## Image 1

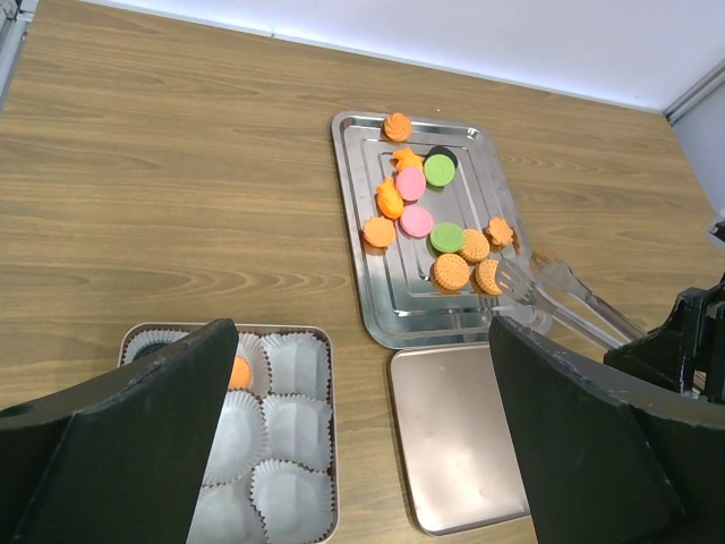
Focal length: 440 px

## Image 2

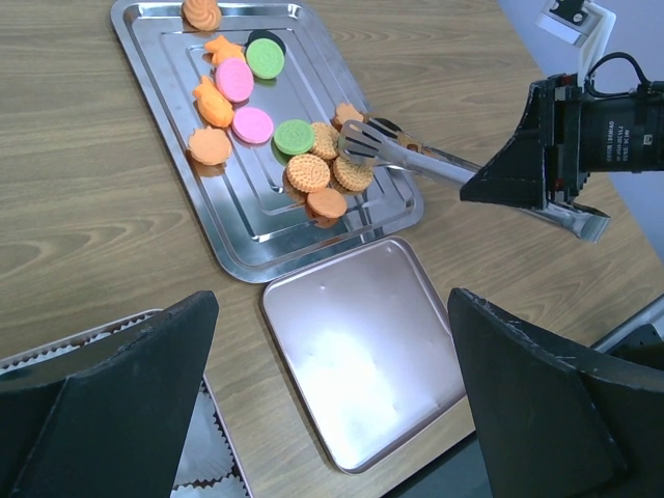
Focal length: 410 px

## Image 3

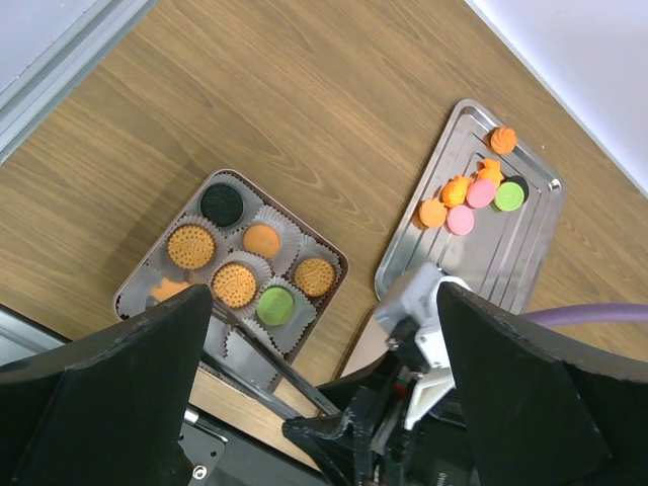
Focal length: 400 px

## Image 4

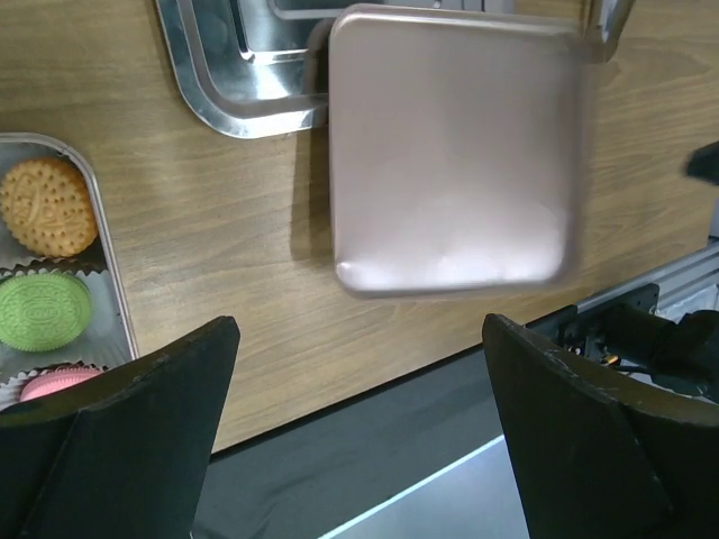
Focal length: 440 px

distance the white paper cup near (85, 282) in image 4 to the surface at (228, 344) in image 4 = 13.4cm.
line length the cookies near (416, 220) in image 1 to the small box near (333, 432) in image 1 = 28.5cm.
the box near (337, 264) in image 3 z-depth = 46.6cm.
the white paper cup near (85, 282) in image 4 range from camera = 22.8cm.
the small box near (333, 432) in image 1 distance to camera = 40.2cm.
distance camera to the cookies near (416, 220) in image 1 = 56.7cm.
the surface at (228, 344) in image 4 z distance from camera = 14.2cm.
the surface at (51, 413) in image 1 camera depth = 7.3cm.
